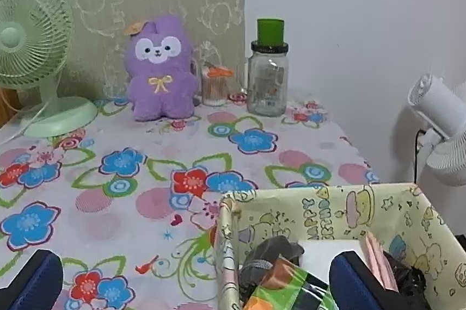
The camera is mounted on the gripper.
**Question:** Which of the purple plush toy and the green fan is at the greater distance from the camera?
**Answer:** purple plush toy

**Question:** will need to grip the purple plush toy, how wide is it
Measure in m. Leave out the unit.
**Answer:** 0.127

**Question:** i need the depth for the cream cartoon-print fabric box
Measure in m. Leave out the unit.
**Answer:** 0.288

